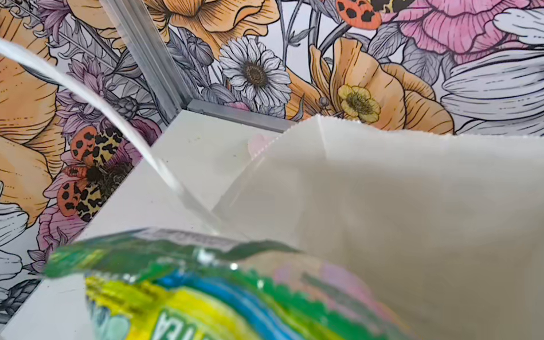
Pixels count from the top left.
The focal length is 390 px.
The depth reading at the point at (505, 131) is 43 cm.
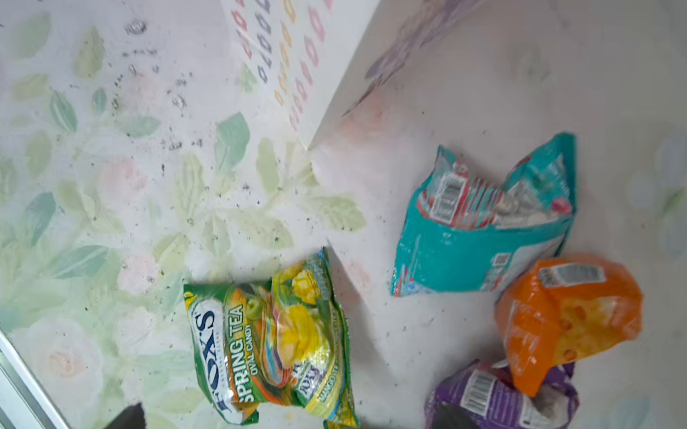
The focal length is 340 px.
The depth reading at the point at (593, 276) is 26 cm.
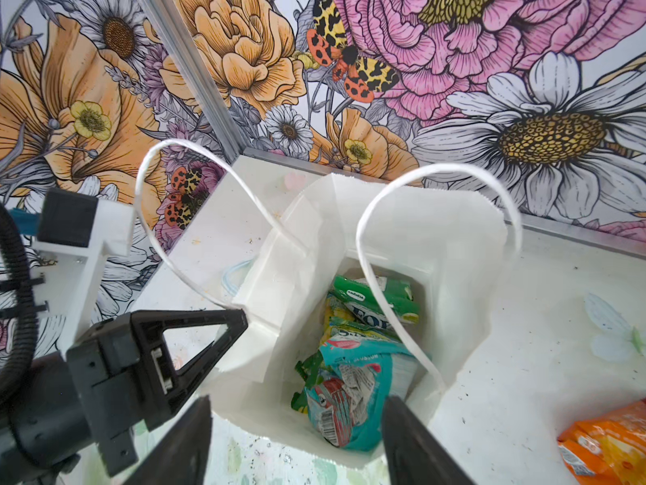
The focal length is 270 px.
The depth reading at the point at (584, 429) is 31 cm.
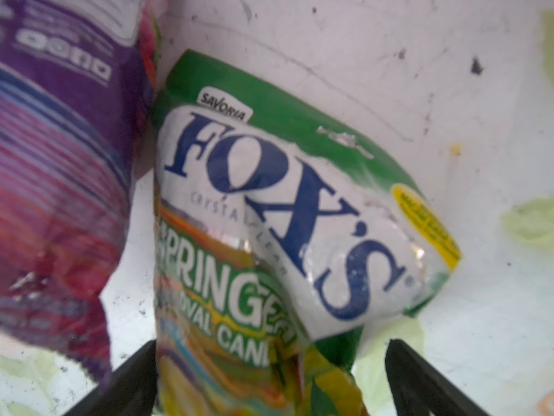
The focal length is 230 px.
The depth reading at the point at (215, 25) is 9 cm.
